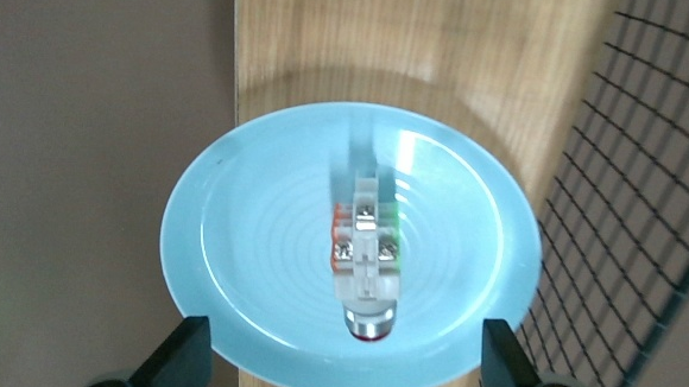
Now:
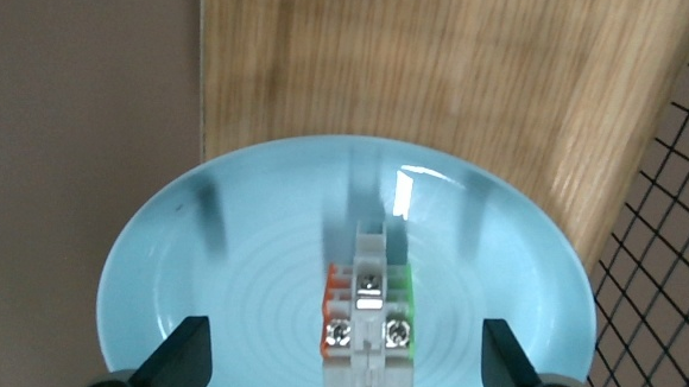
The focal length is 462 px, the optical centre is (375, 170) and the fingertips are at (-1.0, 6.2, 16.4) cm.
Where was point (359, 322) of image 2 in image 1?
[359, 240]
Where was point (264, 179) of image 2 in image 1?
[284, 138]
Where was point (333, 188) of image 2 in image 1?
[337, 144]
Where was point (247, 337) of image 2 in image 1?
[273, 266]
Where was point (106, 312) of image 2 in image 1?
[166, 247]
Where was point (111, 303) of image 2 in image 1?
[169, 240]
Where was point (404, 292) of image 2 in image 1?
[392, 221]
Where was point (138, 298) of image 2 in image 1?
[188, 234]
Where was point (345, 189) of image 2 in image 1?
[346, 145]
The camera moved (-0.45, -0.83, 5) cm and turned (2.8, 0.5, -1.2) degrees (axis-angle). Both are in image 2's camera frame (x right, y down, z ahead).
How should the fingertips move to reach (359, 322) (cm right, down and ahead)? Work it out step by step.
Match in image 1: (359, 240)
Lens distortion: small
With the camera's turn undone = (359, 240) rotated by (-2.8, -0.5, 1.2) degrees = (353, 263)
Shift in y = 263 − 322 = -59 px
Pixels from centre = 263 − 170 = 93 px
Depth = (focal length × move down − pixels from centre × move ahead) ÷ shift = (462 × (-0.83) − 93 × 5) ÷ (-59) = (-383.46 − 465) ÷ (-59) = -848.46 ÷ (-59) = 14.4 cm
Right of the camera = (x − centre x) × depth ÷ focal length = (359 − 375) × 14.4 ÷ 462 = -0.5 cm
Down from the camera = (y − centre y) × depth ÷ focal length = (322 − 170) × 14.4 ÷ 462 = 4.7 cm
Offset = (right, down, depth) − fingertips = (-0.5, 4.7, 14.4) − (-1.0, 6.2, 16.4) = (0.5, -1.5, -2.0) cm
Between the fingers? maybe
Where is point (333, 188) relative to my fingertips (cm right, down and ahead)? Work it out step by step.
Match in image 1: (337, 144)
Lens distortion: small
With the camera's turn undone = (337, 144) rotated by (-2.8, -0.5, 1.2) degrees = (333, 166)
Shift in y = 166 − 188 = -22 px
Pixels from centre = 166 − 170 = -4 px
Depth = (focal length × move down − pixels from centre × move ahead) ÷ shift = (462 × (-0.83) − (-4) × 5) ÷ (-22) = (-383.46 − (-20)) ÷ (-22) = -363.46 ÷ (-22) = 16.5 cm
Right of the camera = (x − centre x) × depth ÷ focal length = (333 − 375) × 16.5 ÷ 462 = -1.5 cm
Down from the camera = (y − centre y) × depth ÷ focal length = (188 − 170) × 16.5 ÷ 462 = 0.6 cm
Offset = (right, down, depth) − fingertips = (-1.5, 0.6, 16.5) − (-1.0, 6.2, 16.4) = (-0.5, -5.6, 0.1) cm
Between the fingers? no
